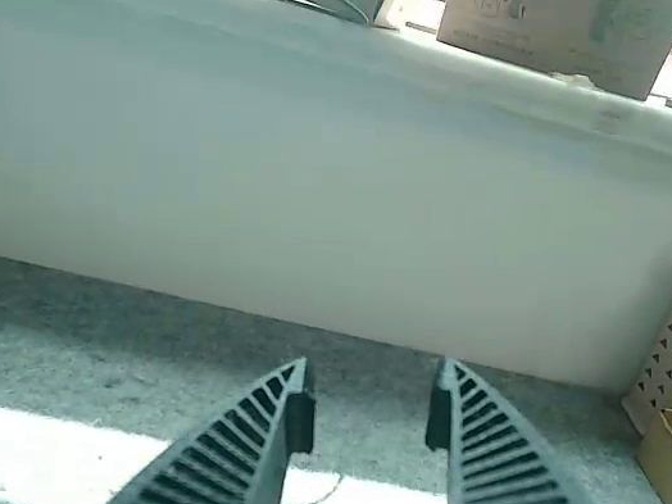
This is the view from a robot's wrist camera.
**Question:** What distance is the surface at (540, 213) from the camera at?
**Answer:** 0.489 metres

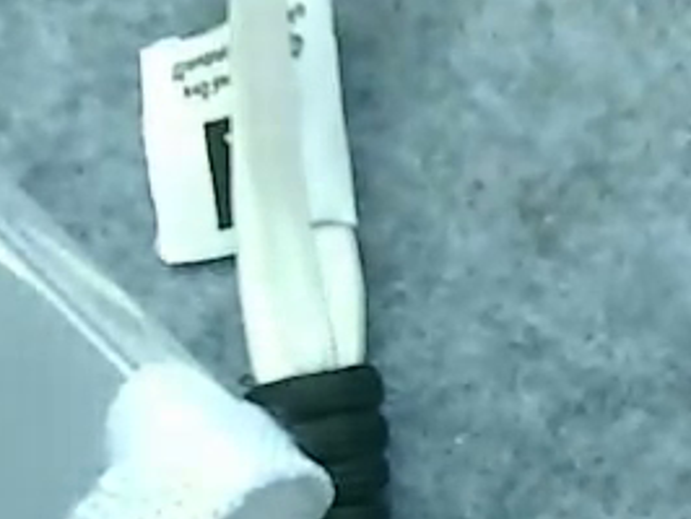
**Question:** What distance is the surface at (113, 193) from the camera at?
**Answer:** 0.152 metres

